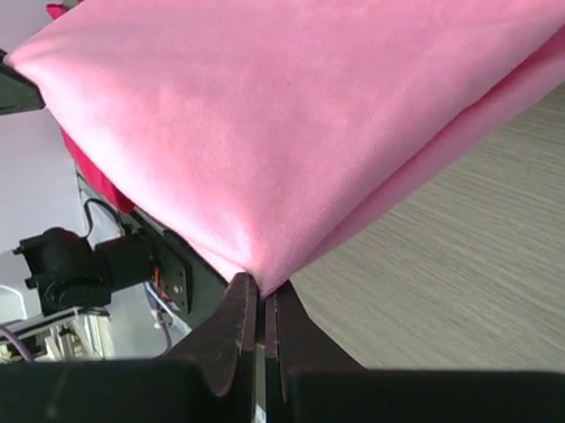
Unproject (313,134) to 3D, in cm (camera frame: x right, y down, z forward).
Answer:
(1.0, -2.5, 16.7)

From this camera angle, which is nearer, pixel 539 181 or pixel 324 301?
pixel 539 181

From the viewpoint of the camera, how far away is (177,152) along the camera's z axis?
0.18 metres

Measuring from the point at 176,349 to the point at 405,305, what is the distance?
0.24 metres

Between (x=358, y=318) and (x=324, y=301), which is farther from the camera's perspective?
(x=324, y=301)

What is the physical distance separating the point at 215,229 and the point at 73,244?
0.47 metres

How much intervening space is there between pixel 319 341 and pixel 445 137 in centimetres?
10.2

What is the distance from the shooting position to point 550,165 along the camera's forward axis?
0.701 ft

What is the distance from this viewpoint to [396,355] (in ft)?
1.05

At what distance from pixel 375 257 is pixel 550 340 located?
0.357 feet

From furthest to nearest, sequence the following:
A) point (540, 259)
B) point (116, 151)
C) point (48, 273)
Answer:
1. point (48, 273)
2. point (540, 259)
3. point (116, 151)

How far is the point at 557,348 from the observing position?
0.23 metres

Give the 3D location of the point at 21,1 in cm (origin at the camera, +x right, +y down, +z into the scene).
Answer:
(-36.2, -29.1, 69.9)

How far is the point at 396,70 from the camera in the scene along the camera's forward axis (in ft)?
0.59

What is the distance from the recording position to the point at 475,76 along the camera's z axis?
0.17 meters

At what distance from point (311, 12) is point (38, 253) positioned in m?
0.45

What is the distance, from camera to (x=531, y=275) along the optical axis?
0.765ft

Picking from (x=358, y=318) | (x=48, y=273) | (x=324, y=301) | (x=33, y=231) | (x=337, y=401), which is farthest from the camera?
(x=33, y=231)

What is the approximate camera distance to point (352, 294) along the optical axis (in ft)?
1.12

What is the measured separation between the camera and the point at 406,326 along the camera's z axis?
0.31 m

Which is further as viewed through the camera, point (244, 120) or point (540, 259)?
point (540, 259)

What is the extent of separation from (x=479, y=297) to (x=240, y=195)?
6.33 inches

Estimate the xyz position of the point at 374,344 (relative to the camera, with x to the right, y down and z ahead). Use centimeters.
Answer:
(6.1, 8.8, 33.7)
